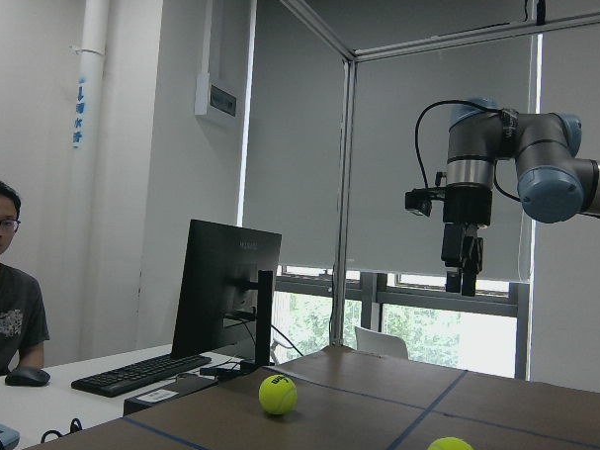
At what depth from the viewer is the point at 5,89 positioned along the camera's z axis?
7.443 ft

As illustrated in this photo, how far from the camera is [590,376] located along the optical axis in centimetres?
215.2

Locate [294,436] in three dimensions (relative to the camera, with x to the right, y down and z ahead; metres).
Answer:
(-0.009, 0.330, 0.712)

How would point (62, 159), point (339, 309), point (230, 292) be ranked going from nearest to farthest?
point (230, 292) → point (339, 309) → point (62, 159)

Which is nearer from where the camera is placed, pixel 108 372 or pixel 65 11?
pixel 108 372

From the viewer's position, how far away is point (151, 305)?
2.395 m

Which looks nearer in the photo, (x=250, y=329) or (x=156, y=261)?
(x=250, y=329)

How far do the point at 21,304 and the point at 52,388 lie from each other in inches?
23.65

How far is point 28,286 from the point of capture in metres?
1.672

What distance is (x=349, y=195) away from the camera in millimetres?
1476

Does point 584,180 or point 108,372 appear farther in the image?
point 108,372

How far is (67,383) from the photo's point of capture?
1.204m

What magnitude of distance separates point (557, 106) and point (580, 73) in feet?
0.595

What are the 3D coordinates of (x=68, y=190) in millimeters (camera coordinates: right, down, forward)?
(-1261, -189, 2496)

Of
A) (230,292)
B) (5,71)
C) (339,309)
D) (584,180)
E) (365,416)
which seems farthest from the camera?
(5,71)

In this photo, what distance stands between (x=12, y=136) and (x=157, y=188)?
75.0 cm

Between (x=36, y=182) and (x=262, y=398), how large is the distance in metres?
2.146

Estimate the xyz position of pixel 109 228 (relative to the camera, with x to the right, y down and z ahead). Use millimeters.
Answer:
(-1018, 21, 2443)

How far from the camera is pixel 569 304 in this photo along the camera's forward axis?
2.216m

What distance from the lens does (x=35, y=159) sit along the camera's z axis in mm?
2398

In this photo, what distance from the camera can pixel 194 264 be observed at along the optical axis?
1038mm

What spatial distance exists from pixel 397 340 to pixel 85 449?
162.1cm

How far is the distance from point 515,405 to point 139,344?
1883mm
